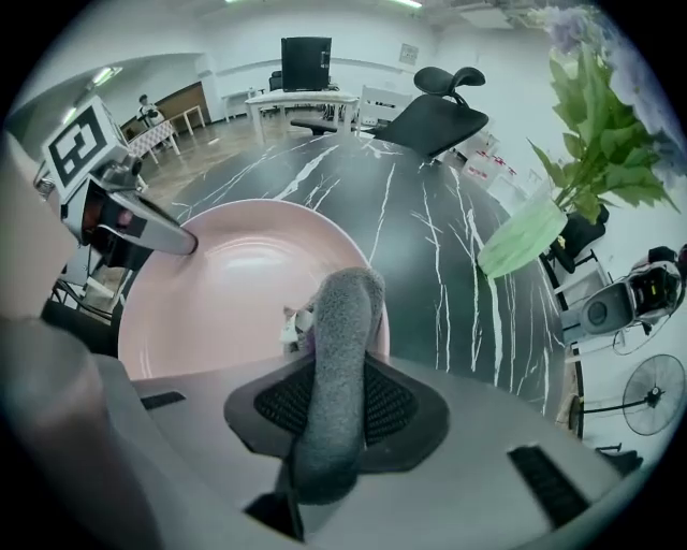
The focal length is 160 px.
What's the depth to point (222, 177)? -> In camera coordinates, point (222, 177) has a depth of 23.4 centimeters.
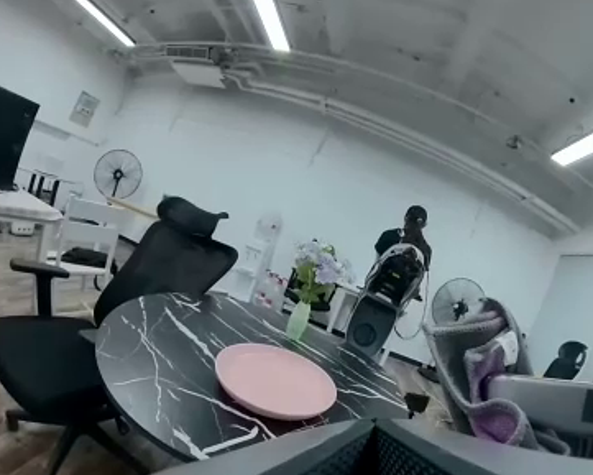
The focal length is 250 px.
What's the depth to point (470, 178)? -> In camera coordinates, point (470, 178) has a depth of 302.8 centimeters.
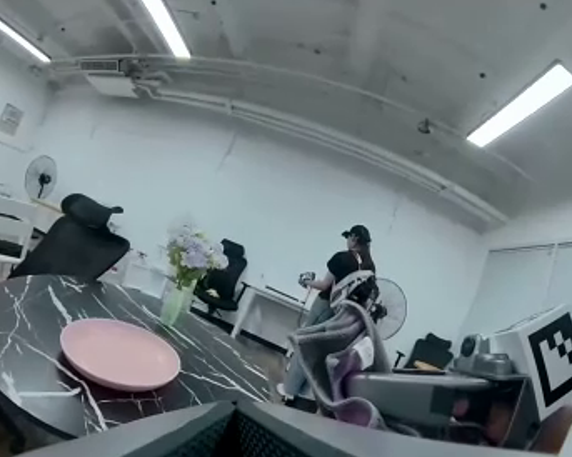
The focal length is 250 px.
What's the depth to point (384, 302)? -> In camera coordinates, point (384, 302) has a depth of 289.6 centimeters.
